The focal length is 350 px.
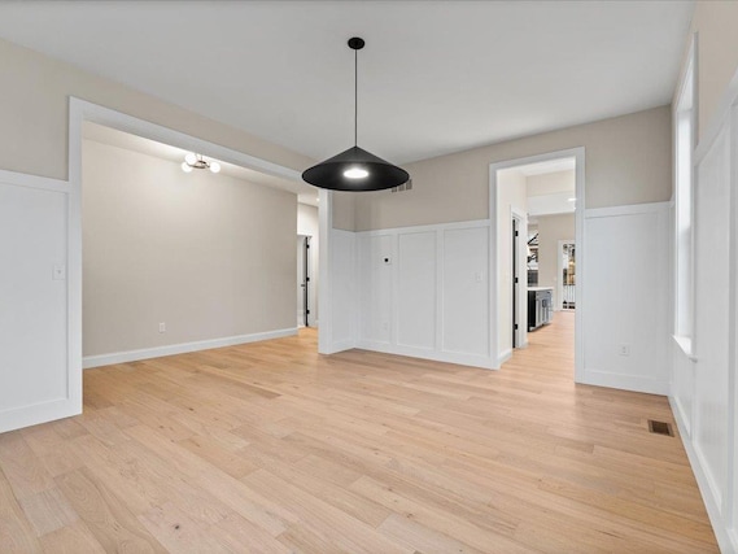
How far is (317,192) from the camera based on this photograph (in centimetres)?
630

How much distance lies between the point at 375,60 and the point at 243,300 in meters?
4.54

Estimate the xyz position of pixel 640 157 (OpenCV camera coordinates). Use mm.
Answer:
(2680, -1180, 3524)

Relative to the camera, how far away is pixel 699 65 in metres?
2.05

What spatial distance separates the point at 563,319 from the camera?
30.1 feet

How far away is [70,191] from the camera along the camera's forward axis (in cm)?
279

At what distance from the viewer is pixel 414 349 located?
5069 millimetres

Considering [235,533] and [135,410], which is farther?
[135,410]

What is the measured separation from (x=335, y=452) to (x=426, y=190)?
3780mm

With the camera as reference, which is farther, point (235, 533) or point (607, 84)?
point (607, 84)

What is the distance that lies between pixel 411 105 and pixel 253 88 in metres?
1.49

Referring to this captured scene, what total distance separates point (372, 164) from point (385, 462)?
1819 mm

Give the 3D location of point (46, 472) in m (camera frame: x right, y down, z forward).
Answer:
(-1.83, 1.11, 1.98)

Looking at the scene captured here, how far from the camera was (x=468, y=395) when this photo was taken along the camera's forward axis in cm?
340

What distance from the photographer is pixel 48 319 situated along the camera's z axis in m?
2.69

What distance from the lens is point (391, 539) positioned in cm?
149

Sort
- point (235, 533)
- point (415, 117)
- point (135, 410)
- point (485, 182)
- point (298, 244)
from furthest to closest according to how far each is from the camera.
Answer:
1. point (298, 244)
2. point (485, 182)
3. point (415, 117)
4. point (135, 410)
5. point (235, 533)

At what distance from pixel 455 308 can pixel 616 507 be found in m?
3.08

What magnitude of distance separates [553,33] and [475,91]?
83cm

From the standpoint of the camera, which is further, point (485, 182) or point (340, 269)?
point (340, 269)

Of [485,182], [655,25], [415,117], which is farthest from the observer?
[485,182]

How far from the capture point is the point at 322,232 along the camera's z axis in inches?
207

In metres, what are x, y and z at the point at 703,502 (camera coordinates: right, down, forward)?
(1.64, 1.10, 1.75)
